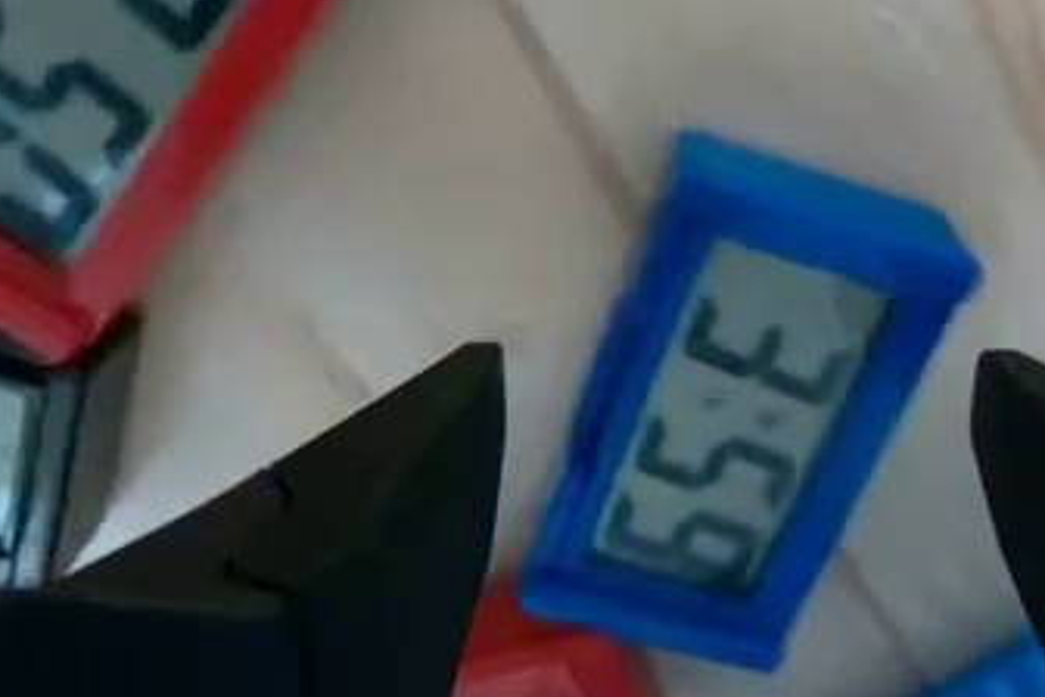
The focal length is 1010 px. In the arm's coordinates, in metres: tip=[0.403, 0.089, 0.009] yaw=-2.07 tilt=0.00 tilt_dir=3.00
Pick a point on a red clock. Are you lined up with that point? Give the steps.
Red clock: pixel (35, 113)
Where the gripper would land: (740, 348)
Offset right in the picture ≈ -0.076 m
Offset up in the picture ≈ 0.028 m
Picture right, in the arm's axes = (cos(yaw), sin(yaw)) = (cos(-2.07), sin(-2.07)) = (-0.479, -0.878)
Picture up, in the arm's axes = (-sin(yaw), cos(yaw)) = (0.878, -0.479)
Move = offset right × picture right + offset up × picture up = -0.076 × (-0.479, -0.878) + 0.028 × (0.878, -0.479) = (0.061, 0.053) m
New position = tip + move = (0.403, 0.089) + (0.061, 0.053) = (0.464, 0.142) m
Distance to move = √(0.061² + 0.053²) = 0.081 m
Lined up (within 0.02 m)? 0.081 ≥ 0.02, so no
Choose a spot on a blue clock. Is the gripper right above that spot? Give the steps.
Blue clock: pixel (810, 275)
Where the gripper would land: (740, 348)
Offset right in the picture ≈ 0.007 m
Offset up in the picture ≈ 0.010 m
Picture right, in the arm's axes = (cos(yaw), sin(yaw)) = (cos(-2.07), sin(-2.07)) = (-0.479, -0.878)
Picture up, in the arm's axes = (-sin(yaw), cos(yaw)) = (0.878, -0.479)
Move = offset right × picture right + offset up × picture up = 0.007 × (-0.479, -0.878) + 0.010 × (0.878, -0.479) = (0.005, -0.011) m
New position = tip + move = (0.403, 0.089) + (0.005, -0.011) = (0.408, 0.078) m
Distance to move = √(0.005² + (-0.011)²) = 0.012 m
Lined up (within 0.02 m)? 0.012 < 0.02, so yes
